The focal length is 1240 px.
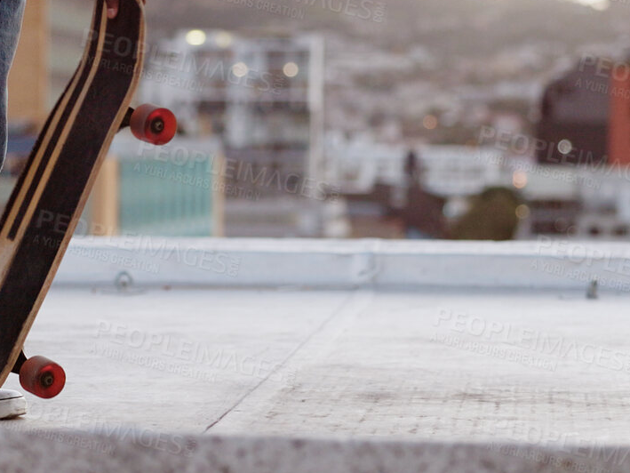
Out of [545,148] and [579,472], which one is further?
[545,148]

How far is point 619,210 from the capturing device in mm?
67485

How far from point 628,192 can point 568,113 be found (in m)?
16.3

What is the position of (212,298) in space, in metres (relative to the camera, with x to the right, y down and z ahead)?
(-0.31, 0.18, 3.69)

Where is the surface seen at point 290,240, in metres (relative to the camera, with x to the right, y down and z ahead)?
(-0.09, 0.01, 4.45)

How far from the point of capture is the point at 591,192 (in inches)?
2682

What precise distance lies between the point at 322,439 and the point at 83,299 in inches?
96.1

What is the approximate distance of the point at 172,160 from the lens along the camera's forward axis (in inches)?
2246

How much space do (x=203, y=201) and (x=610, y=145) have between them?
26.0m

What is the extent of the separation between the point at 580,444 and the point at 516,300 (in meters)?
2.39

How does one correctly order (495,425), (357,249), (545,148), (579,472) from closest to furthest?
1. (579,472)
2. (495,425)
3. (357,249)
4. (545,148)

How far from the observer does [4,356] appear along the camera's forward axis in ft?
5.81

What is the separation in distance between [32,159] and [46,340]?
0.99 m

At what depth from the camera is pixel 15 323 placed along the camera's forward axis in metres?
1.78

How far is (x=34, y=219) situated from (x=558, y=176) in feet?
232

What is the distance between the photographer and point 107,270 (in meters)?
3.98

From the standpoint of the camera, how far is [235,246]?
13.6 feet

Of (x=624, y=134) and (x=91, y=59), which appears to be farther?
(x=624, y=134)

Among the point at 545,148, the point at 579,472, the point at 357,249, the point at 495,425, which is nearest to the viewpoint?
the point at 579,472

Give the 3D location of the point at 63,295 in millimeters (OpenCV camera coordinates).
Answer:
(-765, 180, 3727)

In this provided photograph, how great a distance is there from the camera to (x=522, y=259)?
4037 millimetres

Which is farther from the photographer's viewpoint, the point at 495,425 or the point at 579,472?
the point at 495,425

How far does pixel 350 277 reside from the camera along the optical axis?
4.03 metres
